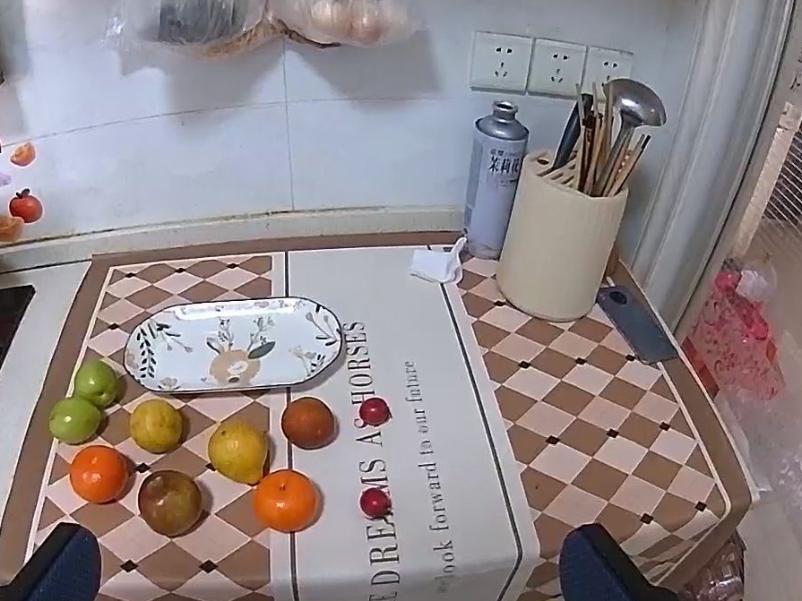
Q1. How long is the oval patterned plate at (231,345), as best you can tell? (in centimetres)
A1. 28 cm

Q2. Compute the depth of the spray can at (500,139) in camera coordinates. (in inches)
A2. 27 in

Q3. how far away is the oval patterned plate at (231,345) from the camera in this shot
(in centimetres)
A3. 71 cm

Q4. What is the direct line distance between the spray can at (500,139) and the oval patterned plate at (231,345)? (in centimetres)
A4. 46 cm

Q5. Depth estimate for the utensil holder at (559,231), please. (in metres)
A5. 0.64 m

